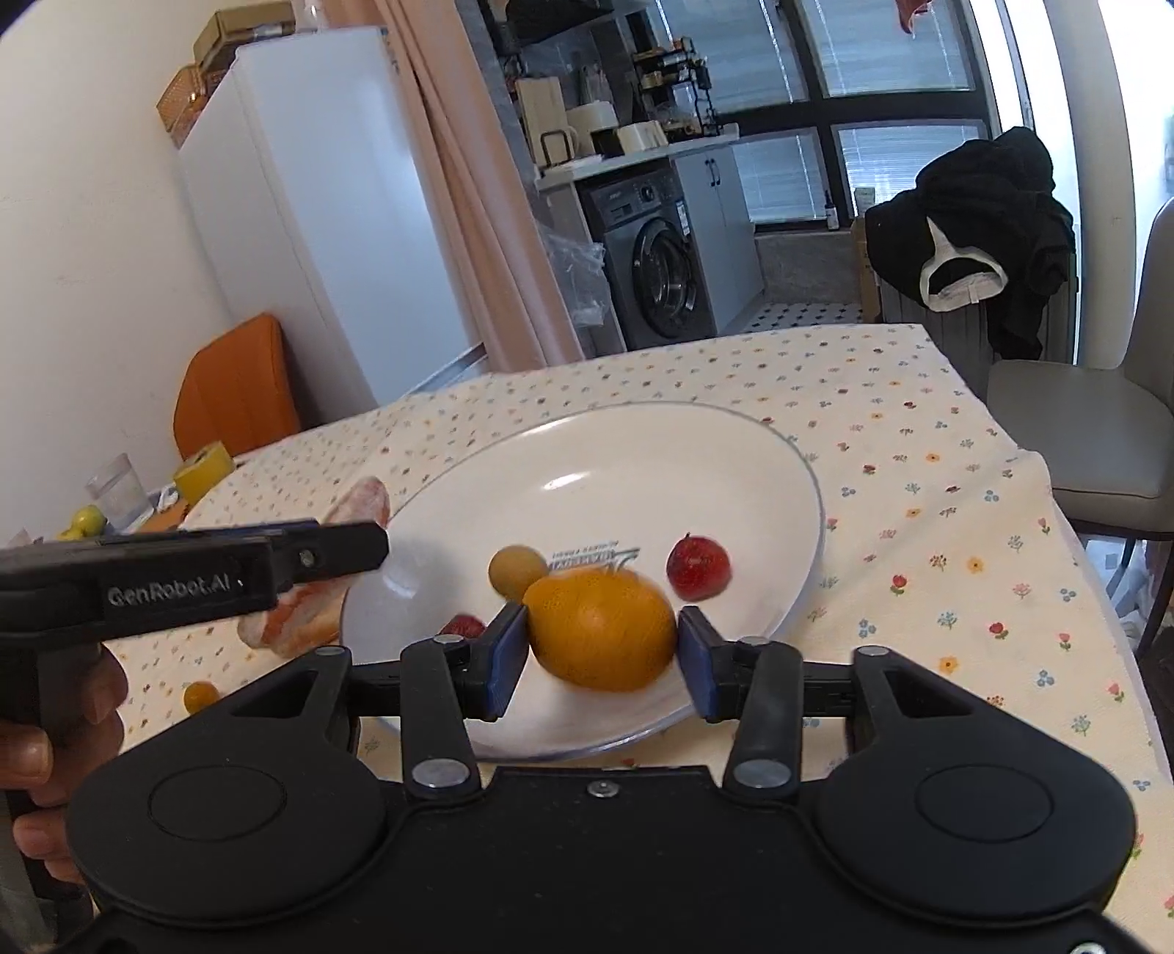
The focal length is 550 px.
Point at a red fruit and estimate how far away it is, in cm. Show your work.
Location: (698, 566)
Endpoints: (683, 537), (712, 596)
Size in the image = √((712 − 683)² + (596 − 537)²) = 66 px
Real size ≈ 2.6 cm
Distance = focal length × real size ÷ size in the image = 550 × 2.6 ÷ 66 = 21.7 cm
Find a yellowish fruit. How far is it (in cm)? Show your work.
Location: (518, 569)
Endpoints: (495, 591), (535, 549)
Size in the image = √((535 − 495)² + (591 − 549)²) = 58 px
Real size ≈ 2.5 cm
Distance = focal length × real size ÷ size in the image = 550 × 2.5 ÷ 58 = 23.7 cm
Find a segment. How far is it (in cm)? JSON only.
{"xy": [364, 500], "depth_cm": 19.7}
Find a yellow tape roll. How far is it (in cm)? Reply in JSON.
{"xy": [202, 470], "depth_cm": 50.4}
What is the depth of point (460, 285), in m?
1.16
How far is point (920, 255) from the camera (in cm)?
82.1
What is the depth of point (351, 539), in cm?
15.9
